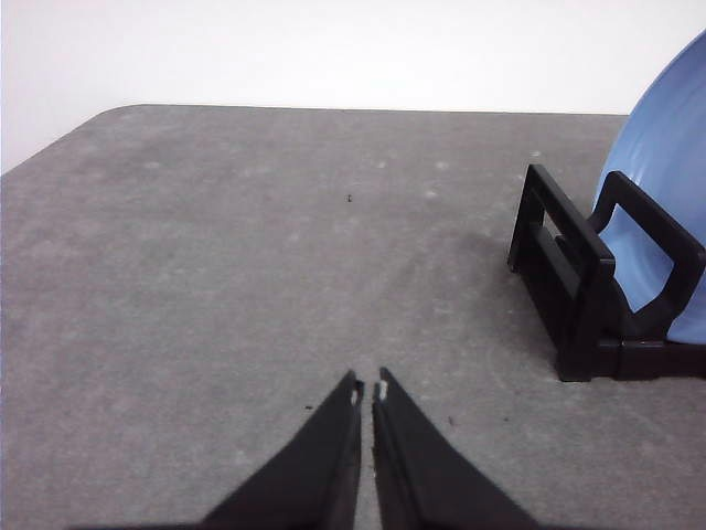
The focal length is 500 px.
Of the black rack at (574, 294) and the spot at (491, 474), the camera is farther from the black rack at (574, 294).
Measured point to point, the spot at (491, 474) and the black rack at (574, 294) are 10.8 cm apart.
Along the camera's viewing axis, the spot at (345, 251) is 39.1 cm out.
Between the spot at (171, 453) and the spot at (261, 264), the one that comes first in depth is the spot at (171, 453).
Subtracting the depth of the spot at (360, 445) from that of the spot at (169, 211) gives 33.9 cm.
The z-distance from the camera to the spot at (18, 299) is 33.6 cm.
